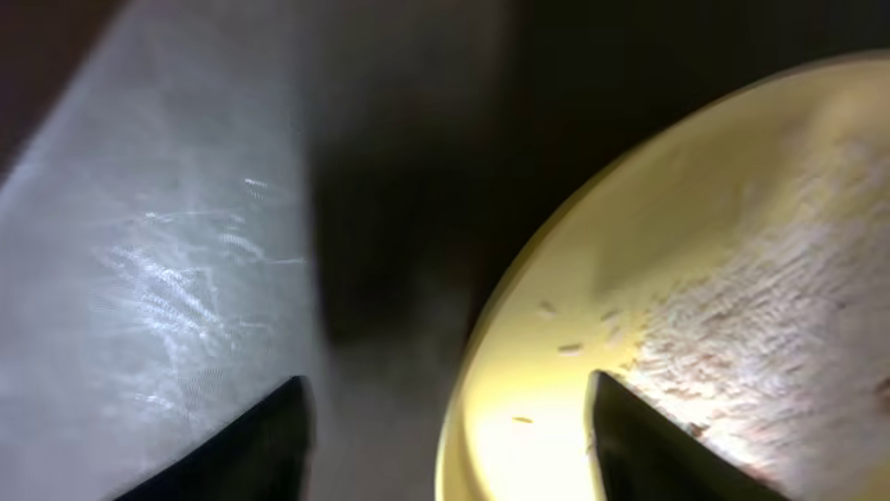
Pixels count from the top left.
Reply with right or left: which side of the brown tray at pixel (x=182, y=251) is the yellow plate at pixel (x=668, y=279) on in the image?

Right

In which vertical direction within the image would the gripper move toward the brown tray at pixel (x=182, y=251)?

Up

